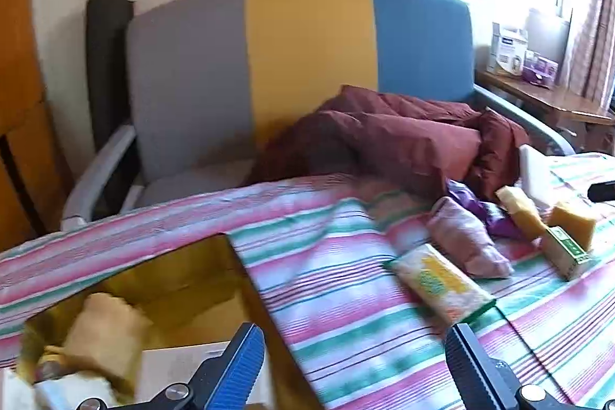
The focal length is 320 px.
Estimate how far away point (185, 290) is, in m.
0.291
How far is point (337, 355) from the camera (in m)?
0.250
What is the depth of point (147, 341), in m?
0.244
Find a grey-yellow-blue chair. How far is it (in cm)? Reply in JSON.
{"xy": [308, 47], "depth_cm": 75.1}
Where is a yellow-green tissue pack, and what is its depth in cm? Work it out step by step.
Pixel: (440, 286)
Endpoints: (422, 302), (458, 267)
Apparent size = √((458 - 422)² + (302 - 267)²) = 50 px
True size ≈ 4.8 cm
Distance = focal length × true size / apparent size = 320 × 4.8 / 50 = 30.7 cm
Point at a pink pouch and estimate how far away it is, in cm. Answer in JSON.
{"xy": [466, 238], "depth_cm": 31.7}
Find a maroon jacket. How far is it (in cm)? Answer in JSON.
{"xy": [403, 135], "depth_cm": 41.1}
